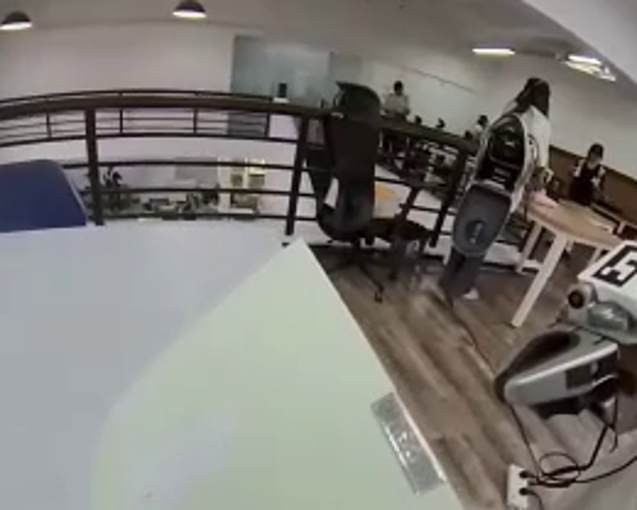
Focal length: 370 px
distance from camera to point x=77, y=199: 1.14m
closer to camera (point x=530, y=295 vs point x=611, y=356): point x=611, y=356
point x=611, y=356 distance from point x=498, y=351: 1.94m
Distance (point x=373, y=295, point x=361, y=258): 0.39m
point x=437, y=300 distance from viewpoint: 2.38m
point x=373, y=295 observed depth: 2.28m
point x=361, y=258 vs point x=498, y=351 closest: point x=498, y=351
